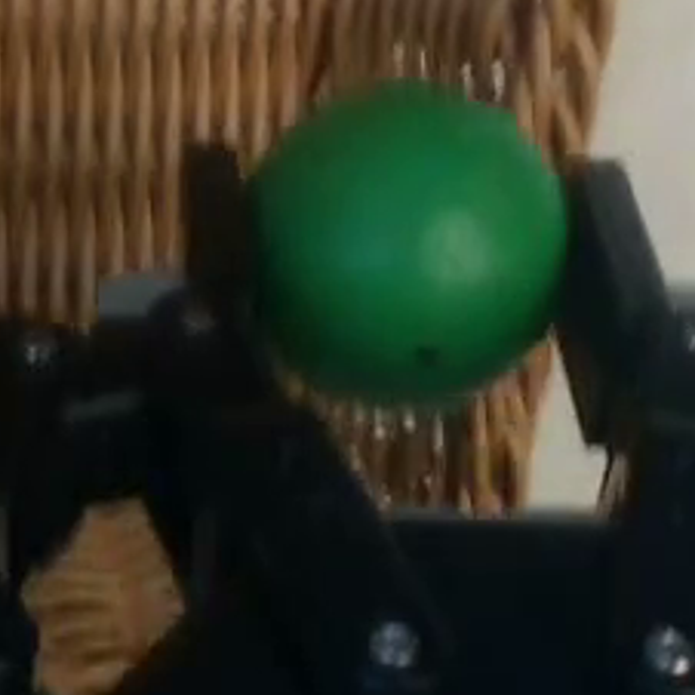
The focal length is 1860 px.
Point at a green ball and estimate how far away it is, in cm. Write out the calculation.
Position in the image: (413, 226)
Edge pixels: (409, 81), (409, 401)
Size in pixels = 401 - 81 = 320 px
Physical size ~ 3.8 cm
Depth = focal length * physical size / size in pixels = 1860 * 3.8 / 320 = 22.1 cm
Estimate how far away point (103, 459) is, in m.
0.185
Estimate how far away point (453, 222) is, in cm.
20.8
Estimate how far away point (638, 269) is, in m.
0.203
